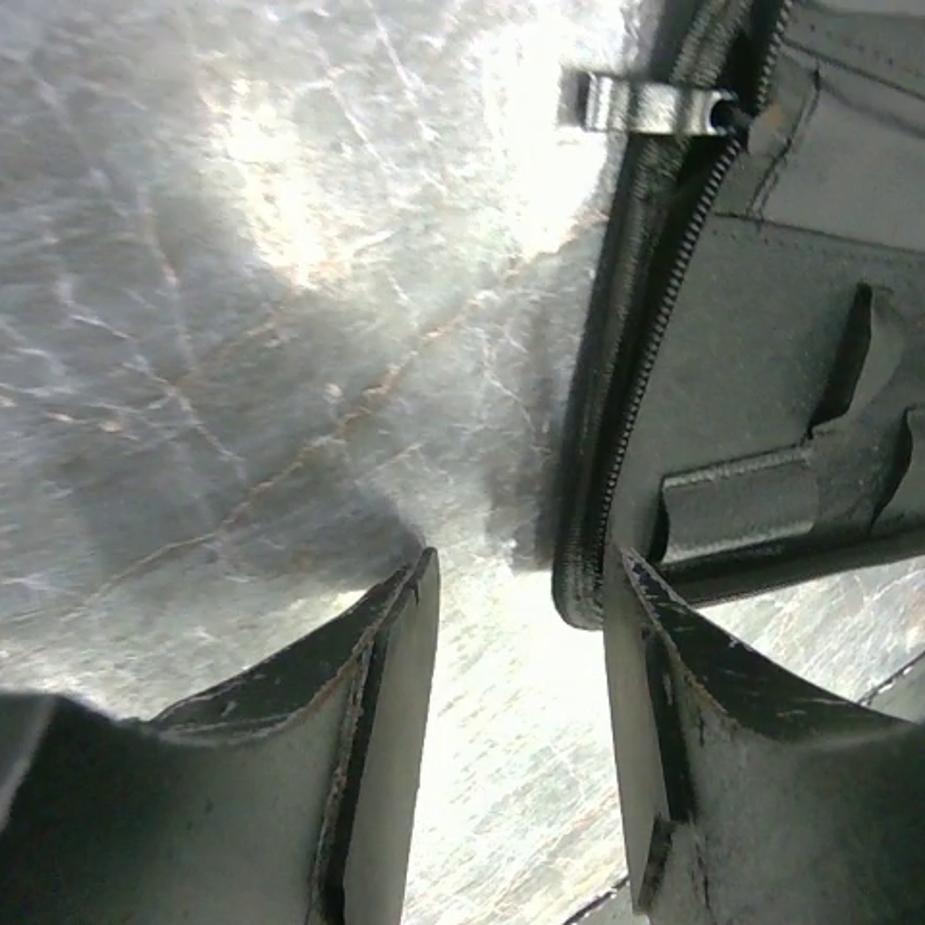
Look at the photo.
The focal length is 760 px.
> Please find the distance between the black fabric pouch and the gripper's fingertips. Answer in a sentence.
The straight-line distance between the gripper tips and the black fabric pouch is 105 mm.
